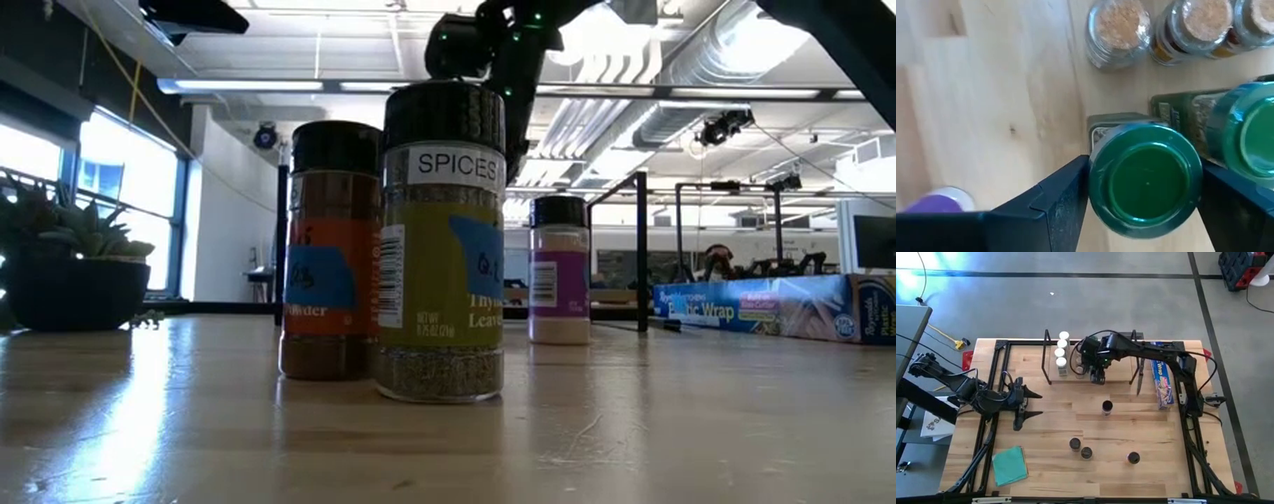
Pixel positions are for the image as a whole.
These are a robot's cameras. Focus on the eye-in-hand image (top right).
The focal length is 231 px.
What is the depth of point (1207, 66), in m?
0.197
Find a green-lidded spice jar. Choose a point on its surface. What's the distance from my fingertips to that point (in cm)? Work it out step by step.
Where the fingertips would meet: pixel (1140, 164), depth ≈ 10.9 cm
Green-lidded spice jar: pixel (1144, 177), depth ≈ 8.4 cm
Forward = object depth − fingertip depth = 8.4 − 10.9 = -2.5 cm
Right of the fingertips ≈ -0.1 cm
Down from the fingertips ≈ 0.1 cm
Total distance = √(forward² + right² + down²) = √((-2.5)² + (-0.1)² + 0.1²) = 2.5 cm
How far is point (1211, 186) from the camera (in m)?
0.083
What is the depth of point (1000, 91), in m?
0.218
